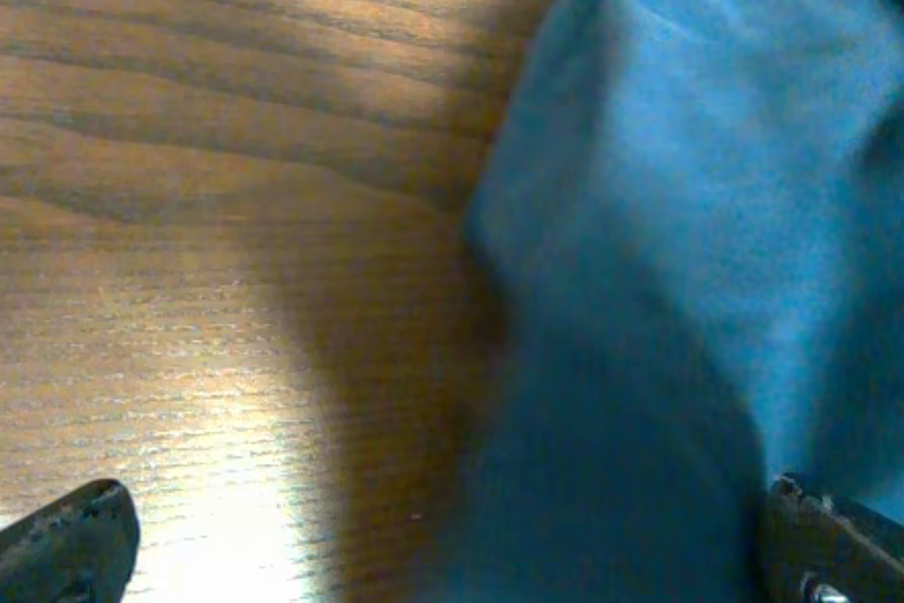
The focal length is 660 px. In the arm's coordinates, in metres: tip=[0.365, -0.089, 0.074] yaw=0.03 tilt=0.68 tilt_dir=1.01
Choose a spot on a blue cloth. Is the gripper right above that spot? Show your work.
Blue cloth: pixel (725, 43)
Where the gripper would land: (311, 433)
Gap right in the image ≈ 0.112 m
Gap up in the image ≈ 0.114 m
Image right, in the arm's axes = (cos(yaw), sin(yaw)) = (cos(0.03), sin(0.03)) = (1.000, 0.030)
Image up, in the arm's axes = (-sin(yaw), cos(yaw)) = (-0.030, 1.000)
Move = gap right × image right + gap up × image up = 0.112 × (1.000, 0.030) + 0.114 × (-0.030, 1.000) = (0.109, 0.117) m
New position = tip + move = (0.365, -0.089) + (0.109, 0.117) = (0.474, 0.028) m
Distance to move = √(0.109² + 0.117²) = 0.160 m
Lined up (within 0.02 m)? 0.160 ≥ 0.02, so no
